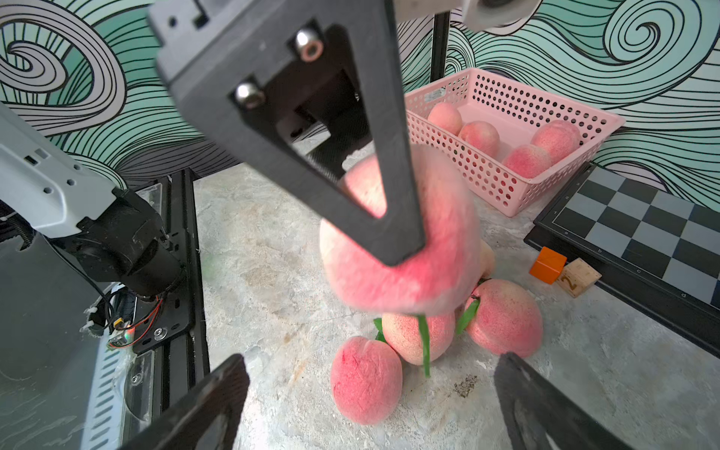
After mirroring the image left-to-right, which would appear higher, the peach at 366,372 or the wooden cube at 578,277?
Options: the peach | the wooden cube
the wooden cube
A person stands opposite the camera, facing it. Is 'reach left from the orange cube at 548,264' the right advice for getting the peach?
Options: no | yes
no
From the camera's view, the space between the peach and the wooden cube at 578,277 lies on which side of the wooden cube at 578,277, right or left?
Options: right | left
left
Moving the wooden cube at 578,277 the greatest distance sideways to touch a side border, which border, right or left, would it touch?
Options: left | right
left
If you push the orange cube at 548,264 sideways from its left side, as seen from the camera, does it move toward the gripper or away from the gripper?
Options: away from the gripper | toward the gripper
away from the gripper
